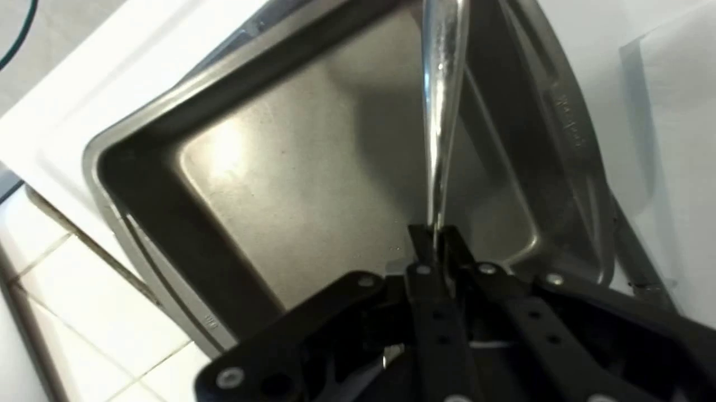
(1) which is deeper the silver spoon at pixel column 444, row 84 or the point at column 155, row 126
1) the point at column 155, row 126
2) the silver spoon at pixel column 444, row 84
Solution: 1) the point at column 155, row 126
(2) Where along the depth axis is the point at column 117, row 64, counting from the camera?
1) 0.24 m
2) 0.41 m
Solution: 1) 0.24 m
(3) For the log: distance between the silver spoon at pixel column 444, row 84 and the point at column 232, row 285?
1) 0.37 m
2) 0.18 m
Solution: 2) 0.18 m
(4) Which one is closer up, the point at column 232, row 285 or the point at column 10, row 72?
1) the point at column 232, row 285
2) the point at column 10, row 72
Solution: 1) the point at column 232, row 285
(5) The point at column 4, row 69 — depth?
1) 1.02 m
2) 0.35 m
3) 0.71 m
4) 0.50 m
Solution: 1) 1.02 m
